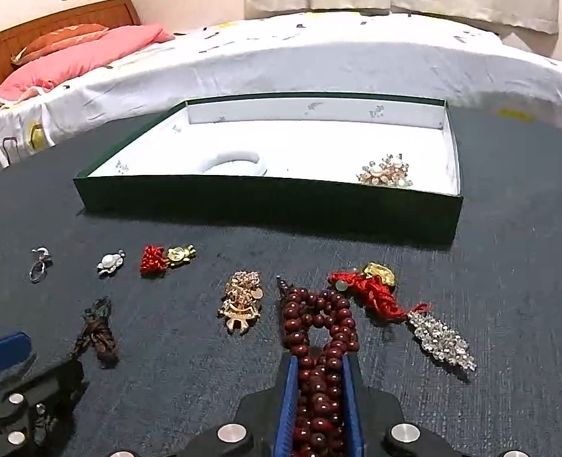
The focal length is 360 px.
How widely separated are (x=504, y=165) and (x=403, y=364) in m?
0.256

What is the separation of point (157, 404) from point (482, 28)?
2.045 meters

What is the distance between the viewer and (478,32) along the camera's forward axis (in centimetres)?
118.9

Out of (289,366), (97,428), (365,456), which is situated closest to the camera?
(365,456)

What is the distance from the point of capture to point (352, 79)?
0.557 m

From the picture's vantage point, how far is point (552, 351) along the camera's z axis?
0.135 metres

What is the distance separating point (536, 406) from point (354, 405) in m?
0.102

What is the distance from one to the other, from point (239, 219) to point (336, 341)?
153mm

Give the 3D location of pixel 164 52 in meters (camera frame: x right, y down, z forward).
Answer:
(-0.365, -0.547, 0.978)

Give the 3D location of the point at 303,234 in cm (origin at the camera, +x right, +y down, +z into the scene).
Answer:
(1.5, 0.4, 23.7)

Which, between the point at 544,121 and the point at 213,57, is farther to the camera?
the point at 213,57

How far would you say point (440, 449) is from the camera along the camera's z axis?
6.3 centimetres

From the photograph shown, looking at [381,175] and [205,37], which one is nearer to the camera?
[381,175]

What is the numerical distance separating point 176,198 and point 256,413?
8.27 inches

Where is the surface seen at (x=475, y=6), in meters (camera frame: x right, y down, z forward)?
(0.917, -1.163, 1.363)

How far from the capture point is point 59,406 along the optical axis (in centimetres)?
14.8

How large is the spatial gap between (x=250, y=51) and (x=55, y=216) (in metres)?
0.446

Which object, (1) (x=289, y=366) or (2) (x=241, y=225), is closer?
(1) (x=289, y=366)

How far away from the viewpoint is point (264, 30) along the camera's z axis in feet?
3.576

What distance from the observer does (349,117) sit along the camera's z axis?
393mm

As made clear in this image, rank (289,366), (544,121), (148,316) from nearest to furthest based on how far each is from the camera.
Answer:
(289,366)
(148,316)
(544,121)

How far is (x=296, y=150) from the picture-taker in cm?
34.4

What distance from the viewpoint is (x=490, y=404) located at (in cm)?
12.2
